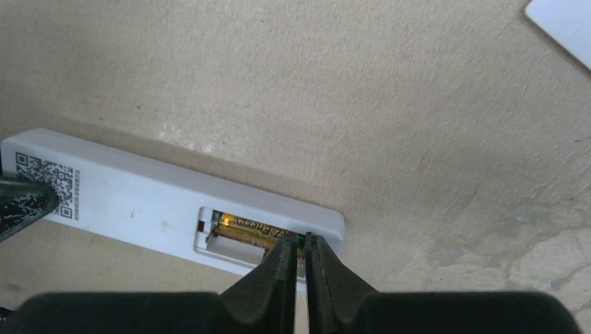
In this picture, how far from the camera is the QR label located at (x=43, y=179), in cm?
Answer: The depth is 15.7cm.
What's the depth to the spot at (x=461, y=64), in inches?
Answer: The camera is 5.4in from the spot at (x=461, y=64).
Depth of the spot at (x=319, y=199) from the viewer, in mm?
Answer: Its depth is about 166mm.
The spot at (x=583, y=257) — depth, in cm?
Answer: It's 15.8cm away.
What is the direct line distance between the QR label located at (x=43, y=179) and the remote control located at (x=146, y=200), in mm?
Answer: Around 46mm.
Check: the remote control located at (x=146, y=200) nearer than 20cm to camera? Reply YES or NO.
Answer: YES.
